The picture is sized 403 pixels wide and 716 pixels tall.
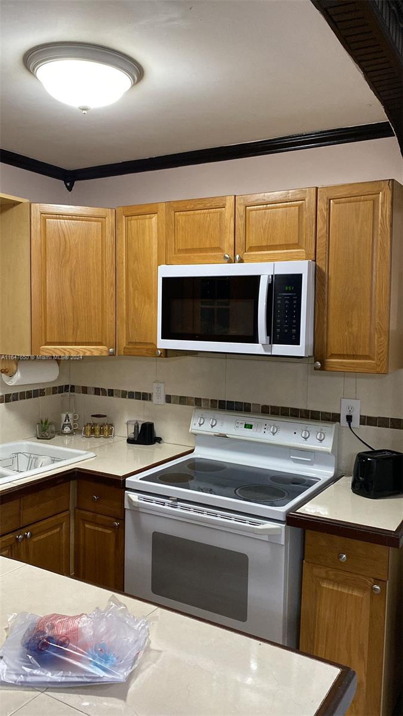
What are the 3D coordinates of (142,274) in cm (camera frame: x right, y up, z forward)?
(-29, 41, 280)

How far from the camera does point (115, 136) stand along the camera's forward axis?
273 centimetres

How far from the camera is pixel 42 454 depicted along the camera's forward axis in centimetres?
307

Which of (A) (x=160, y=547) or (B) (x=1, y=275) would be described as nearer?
(A) (x=160, y=547)

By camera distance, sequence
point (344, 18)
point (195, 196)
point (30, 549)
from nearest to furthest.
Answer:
1. point (344, 18)
2. point (30, 549)
3. point (195, 196)

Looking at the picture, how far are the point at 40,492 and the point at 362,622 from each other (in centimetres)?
143

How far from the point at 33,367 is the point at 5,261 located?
59cm

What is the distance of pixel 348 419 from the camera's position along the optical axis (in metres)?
2.60

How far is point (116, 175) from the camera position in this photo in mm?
3275

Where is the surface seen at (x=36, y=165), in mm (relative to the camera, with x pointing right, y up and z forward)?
(-916, 1070, 3188)

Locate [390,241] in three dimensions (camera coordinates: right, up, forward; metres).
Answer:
(0.73, 0.45, 2.21)

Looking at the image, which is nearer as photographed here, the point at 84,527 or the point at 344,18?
the point at 344,18

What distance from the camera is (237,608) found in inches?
86.7

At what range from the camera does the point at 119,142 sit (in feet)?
9.25

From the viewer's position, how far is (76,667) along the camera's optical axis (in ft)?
3.49

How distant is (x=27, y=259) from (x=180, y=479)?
50.7 inches

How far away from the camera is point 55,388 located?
11.3 feet

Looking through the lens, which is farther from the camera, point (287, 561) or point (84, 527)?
point (84, 527)

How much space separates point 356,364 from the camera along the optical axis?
2.30 m

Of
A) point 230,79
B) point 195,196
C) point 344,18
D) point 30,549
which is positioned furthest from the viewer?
point 195,196

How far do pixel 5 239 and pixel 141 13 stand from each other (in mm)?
1525

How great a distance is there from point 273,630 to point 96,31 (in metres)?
2.12

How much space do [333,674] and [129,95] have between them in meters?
2.03
